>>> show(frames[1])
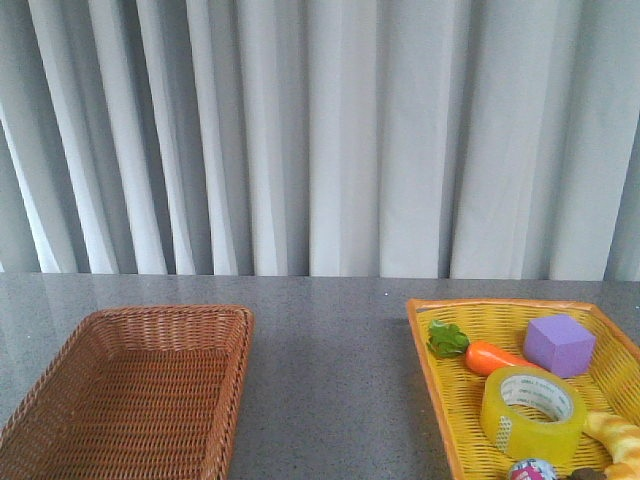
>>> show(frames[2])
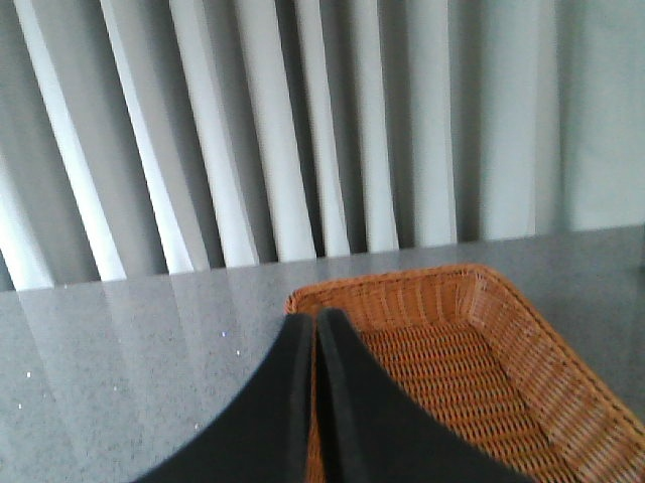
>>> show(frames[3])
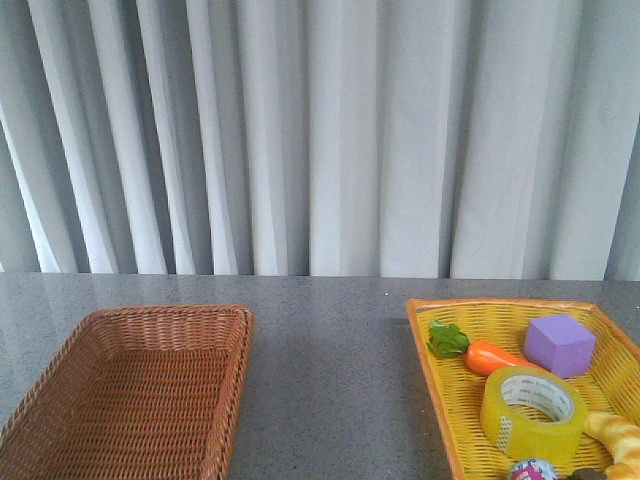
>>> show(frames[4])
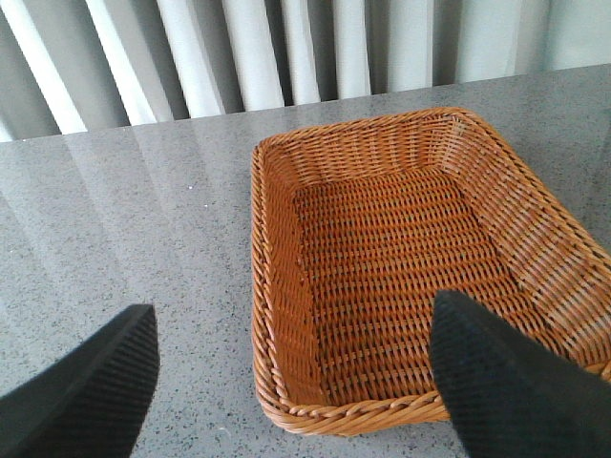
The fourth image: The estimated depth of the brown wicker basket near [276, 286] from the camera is 34.1 centimetres.
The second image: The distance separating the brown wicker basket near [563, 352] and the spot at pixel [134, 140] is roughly 65.1 centimetres.
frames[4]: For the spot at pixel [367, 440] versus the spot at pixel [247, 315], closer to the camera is the spot at pixel [367, 440].
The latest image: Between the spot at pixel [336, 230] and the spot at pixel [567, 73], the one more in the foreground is the spot at pixel [336, 230].
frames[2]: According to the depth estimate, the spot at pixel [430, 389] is 46.8 centimetres from the camera.
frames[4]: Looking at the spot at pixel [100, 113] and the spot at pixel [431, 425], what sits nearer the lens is the spot at pixel [431, 425].
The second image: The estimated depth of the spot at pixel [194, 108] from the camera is 72.4 centimetres.
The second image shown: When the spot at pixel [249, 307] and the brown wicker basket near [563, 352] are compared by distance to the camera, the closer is the brown wicker basket near [563, 352].
